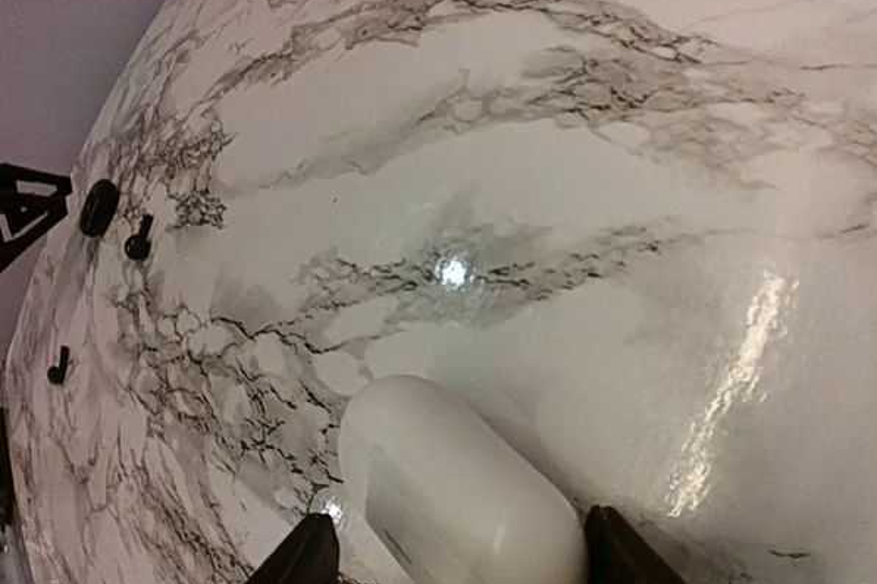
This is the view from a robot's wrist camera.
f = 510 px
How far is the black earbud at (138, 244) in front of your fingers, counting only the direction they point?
approx. 18.5 cm
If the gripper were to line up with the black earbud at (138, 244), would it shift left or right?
left
